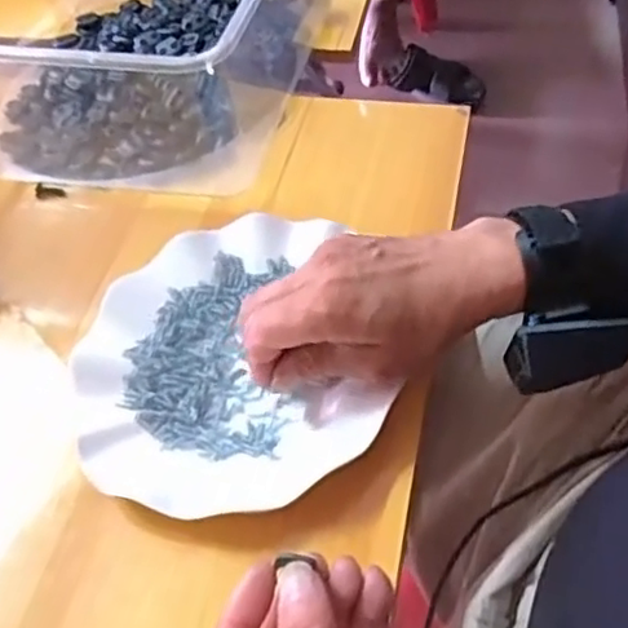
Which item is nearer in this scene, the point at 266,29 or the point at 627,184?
the point at 266,29

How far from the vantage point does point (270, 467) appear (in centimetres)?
41.9

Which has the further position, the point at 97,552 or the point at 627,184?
the point at 627,184

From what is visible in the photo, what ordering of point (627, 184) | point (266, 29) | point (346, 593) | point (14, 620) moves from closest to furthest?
1. point (346, 593)
2. point (14, 620)
3. point (266, 29)
4. point (627, 184)

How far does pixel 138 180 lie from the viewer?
21.91 inches

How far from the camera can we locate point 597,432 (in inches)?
17.60

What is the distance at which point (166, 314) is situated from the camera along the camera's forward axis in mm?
484

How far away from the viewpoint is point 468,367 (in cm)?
48.6

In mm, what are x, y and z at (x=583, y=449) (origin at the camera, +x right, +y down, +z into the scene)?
(162, 79, 449)

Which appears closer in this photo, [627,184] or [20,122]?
[20,122]

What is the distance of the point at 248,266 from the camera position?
1.626 feet

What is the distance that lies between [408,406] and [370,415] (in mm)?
21

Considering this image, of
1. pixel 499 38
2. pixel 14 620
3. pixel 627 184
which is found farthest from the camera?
pixel 499 38

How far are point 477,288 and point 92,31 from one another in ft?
1.544

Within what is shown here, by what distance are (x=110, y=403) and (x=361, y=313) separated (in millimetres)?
159

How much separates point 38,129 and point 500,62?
3.450 feet

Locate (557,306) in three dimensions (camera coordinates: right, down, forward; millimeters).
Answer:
(131, -4, 393)

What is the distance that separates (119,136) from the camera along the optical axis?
1.922 ft

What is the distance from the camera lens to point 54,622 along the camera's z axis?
0.415 meters

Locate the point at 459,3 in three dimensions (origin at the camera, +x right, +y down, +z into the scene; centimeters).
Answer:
(29.1, -62.5, 141.5)

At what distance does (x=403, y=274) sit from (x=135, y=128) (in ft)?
0.967

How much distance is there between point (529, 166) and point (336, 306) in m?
0.907

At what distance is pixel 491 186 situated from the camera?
1167mm
